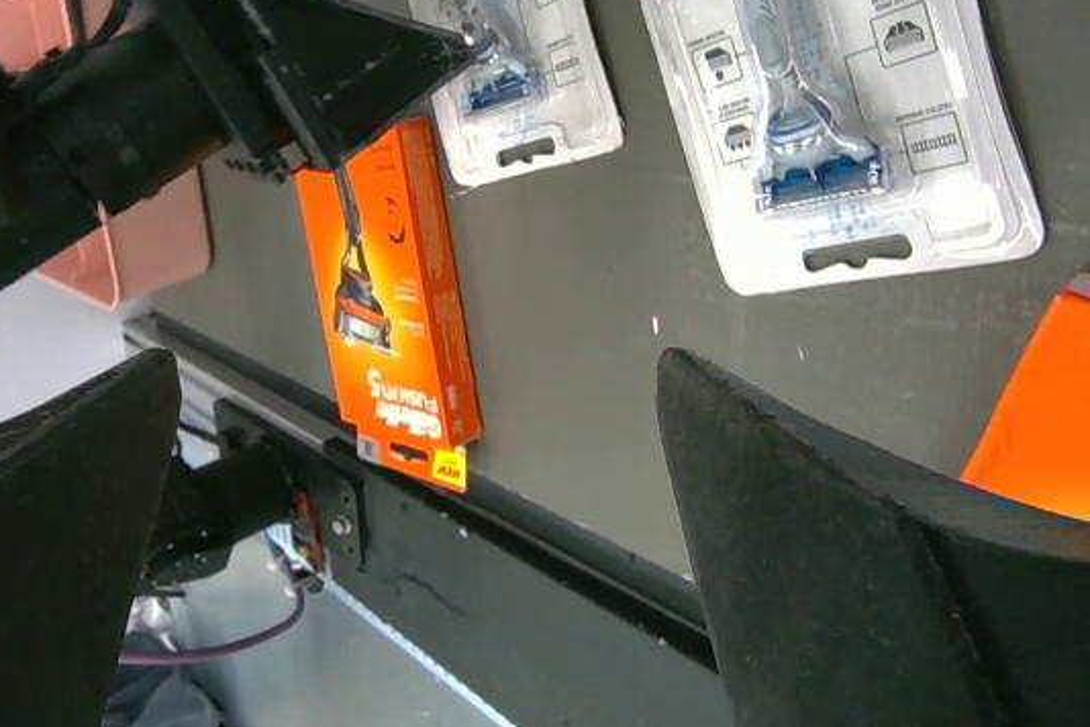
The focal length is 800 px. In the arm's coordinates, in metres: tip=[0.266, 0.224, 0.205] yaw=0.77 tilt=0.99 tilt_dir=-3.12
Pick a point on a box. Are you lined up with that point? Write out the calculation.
Box: at (376, 213)
Spot straight below the gripper: (832, 218)
Offset right in the image ~ -0.226 m
Offset up in the image ~ -0.033 m
Image right, in the arm's axes = (cos(yaw), sin(yaw)) = (cos(0.77), sin(0.77)) = (0.718, 0.696)
Image up, in the arm's axes = (-sin(yaw), cos(yaw)) = (-0.696, 0.718)
Move = offset right * image right + offset up * image up = -0.226 * (0.718, 0.696) + (-0.033) * (-0.696, 0.718) = (-0.139, -0.181) m
Target = tip + move = (0.266, 0.224) + (-0.139, -0.181) = (0.127, 0.043) m
Length of the move = sqrt((-0.139)**2 + (-0.181)**2) = 0.228 m
Lined up (within 0.02 m)? 0.228 >= 0.02, so no
